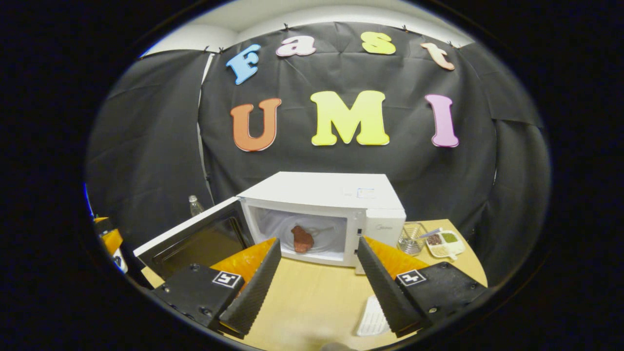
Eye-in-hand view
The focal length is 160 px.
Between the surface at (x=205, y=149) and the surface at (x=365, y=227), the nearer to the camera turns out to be the surface at (x=365, y=227).
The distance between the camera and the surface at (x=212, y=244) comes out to 277mm.
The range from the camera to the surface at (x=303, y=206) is 336mm.
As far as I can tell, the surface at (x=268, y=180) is 541mm from the camera.
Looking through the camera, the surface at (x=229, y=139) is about 798mm away.
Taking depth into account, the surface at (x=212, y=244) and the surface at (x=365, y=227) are 343mm apart.
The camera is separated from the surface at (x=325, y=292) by 297mm.
